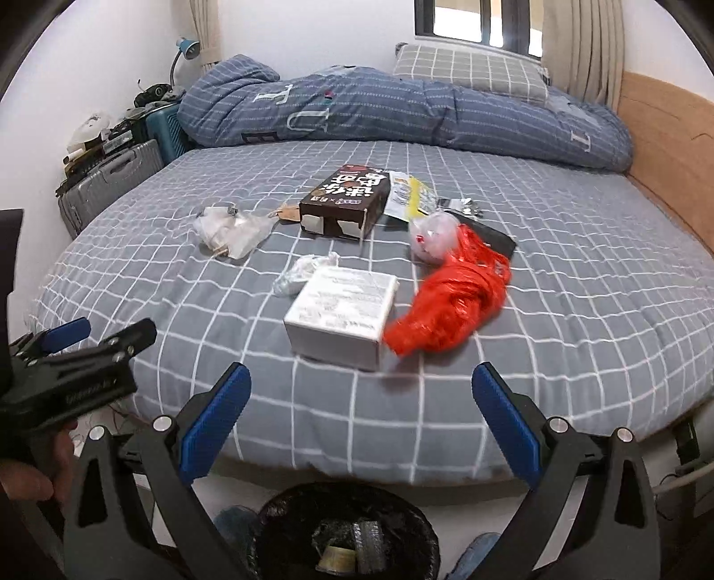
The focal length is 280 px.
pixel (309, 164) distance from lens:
61.4 centimetres
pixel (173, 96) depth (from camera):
77.0 centimetres
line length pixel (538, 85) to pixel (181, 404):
125.3 centimetres
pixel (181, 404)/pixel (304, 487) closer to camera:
Pixel (181, 404)
